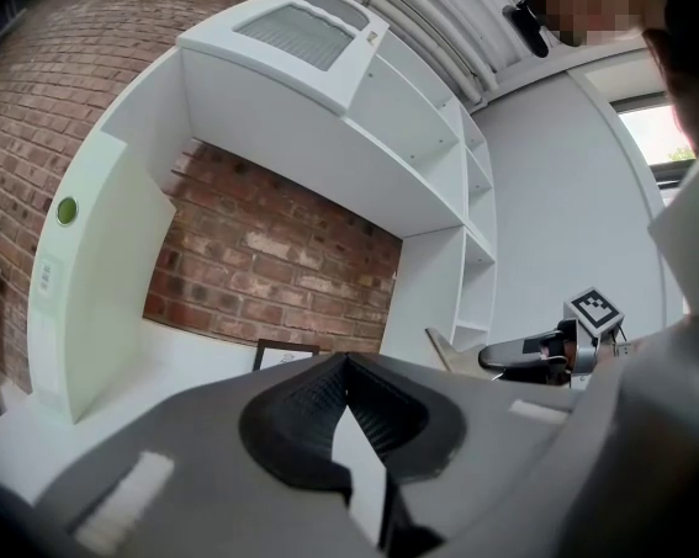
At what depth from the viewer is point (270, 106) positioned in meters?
0.219

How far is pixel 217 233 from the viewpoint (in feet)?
1.319

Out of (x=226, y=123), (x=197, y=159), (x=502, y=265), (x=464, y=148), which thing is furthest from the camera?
(x=502, y=265)

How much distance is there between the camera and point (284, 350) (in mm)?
407

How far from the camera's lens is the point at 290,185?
0.496 meters

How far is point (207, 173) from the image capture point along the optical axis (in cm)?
37.0

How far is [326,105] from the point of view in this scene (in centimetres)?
21.2

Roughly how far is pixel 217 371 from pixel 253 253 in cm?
30.2

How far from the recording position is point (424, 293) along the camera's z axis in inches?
19.98

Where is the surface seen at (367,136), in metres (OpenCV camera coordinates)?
(0.033, -0.243, 0.263)

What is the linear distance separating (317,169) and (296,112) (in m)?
0.147

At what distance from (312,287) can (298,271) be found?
64 millimetres

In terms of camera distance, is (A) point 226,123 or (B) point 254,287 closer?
(A) point 226,123

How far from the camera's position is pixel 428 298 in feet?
1.614

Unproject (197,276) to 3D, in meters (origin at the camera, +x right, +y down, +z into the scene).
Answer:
(-0.373, 0.001, 0.382)

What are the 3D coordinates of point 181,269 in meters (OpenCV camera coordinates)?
(-0.408, -0.016, 0.360)

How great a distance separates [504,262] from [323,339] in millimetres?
928

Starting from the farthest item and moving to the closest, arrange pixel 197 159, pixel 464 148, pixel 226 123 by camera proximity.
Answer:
pixel 464 148 → pixel 197 159 → pixel 226 123

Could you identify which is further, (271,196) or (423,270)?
(423,270)

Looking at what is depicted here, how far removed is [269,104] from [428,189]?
348 millimetres

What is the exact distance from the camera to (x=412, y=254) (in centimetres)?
58.6

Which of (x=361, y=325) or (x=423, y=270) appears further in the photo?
(x=361, y=325)

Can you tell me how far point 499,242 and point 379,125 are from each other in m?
0.835
